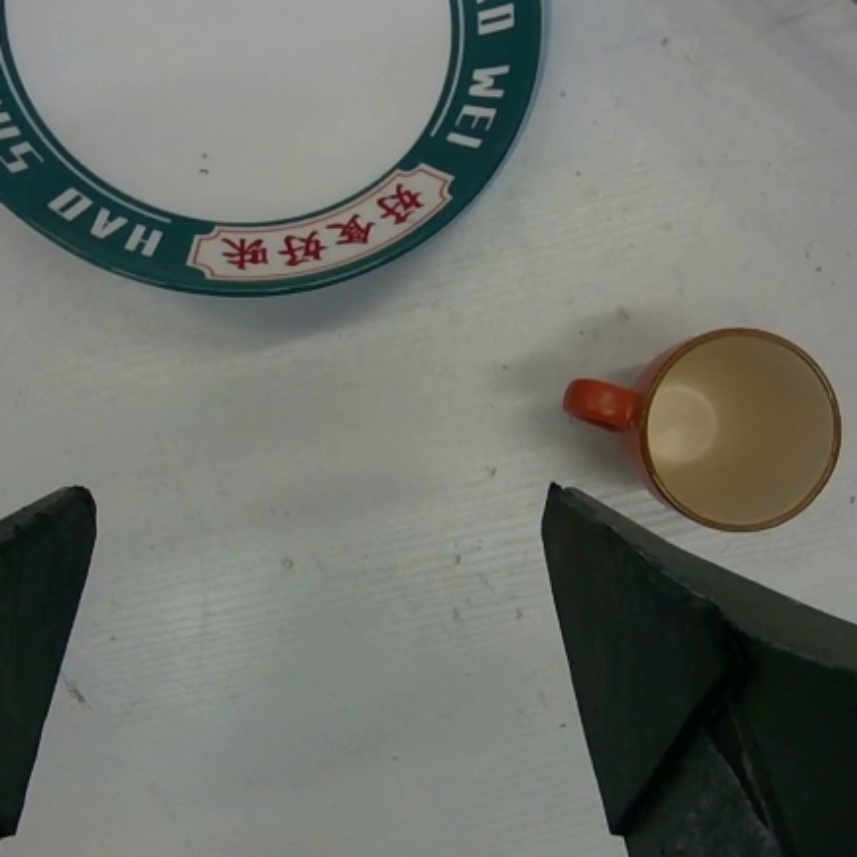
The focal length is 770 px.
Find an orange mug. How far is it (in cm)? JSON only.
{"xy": [727, 422], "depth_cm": 28.4}
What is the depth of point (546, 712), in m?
0.30
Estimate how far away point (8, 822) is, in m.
0.11
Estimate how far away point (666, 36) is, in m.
0.29
